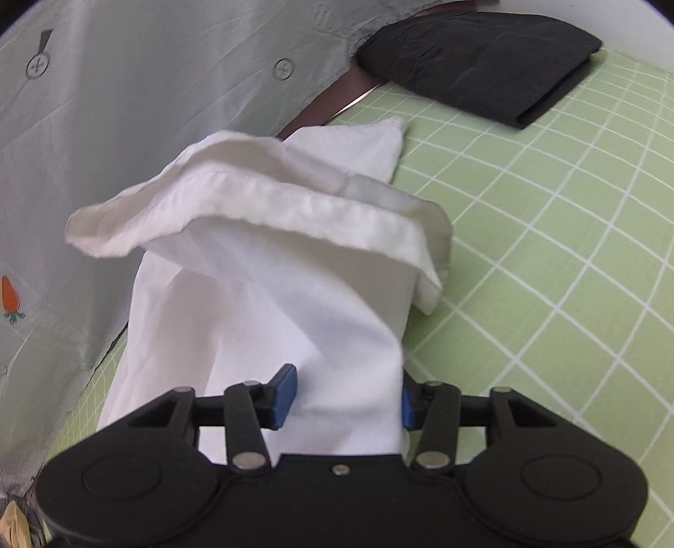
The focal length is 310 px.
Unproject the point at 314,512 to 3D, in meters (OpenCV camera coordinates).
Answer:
(-0.005, 0.036, 0.042)

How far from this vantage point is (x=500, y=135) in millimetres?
228

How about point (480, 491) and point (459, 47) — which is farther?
point (459, 47)

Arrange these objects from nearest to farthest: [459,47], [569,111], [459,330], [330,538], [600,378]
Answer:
[330,538], [600,378], [459,330], [569,111], [459,47]

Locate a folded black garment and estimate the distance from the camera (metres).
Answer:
(485, 59), 0.245 metres

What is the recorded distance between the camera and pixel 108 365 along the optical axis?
0.364m

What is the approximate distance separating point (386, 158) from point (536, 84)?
0.178m

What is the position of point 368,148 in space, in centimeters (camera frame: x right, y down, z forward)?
(2.4, -13.5, 27.3)

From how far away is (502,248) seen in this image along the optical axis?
179 millimetres

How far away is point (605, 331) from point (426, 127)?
25.3 centimetres

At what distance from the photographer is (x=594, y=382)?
0.114 metres

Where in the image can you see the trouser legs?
(274, 274)

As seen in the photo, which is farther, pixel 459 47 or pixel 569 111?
pixel 459 47

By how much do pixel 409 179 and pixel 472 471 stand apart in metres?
0.241

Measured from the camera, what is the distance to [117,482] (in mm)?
39

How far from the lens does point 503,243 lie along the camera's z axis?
18.0cm

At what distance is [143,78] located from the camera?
0.704 ft

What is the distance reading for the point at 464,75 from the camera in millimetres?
252

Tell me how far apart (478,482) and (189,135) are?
0.378m
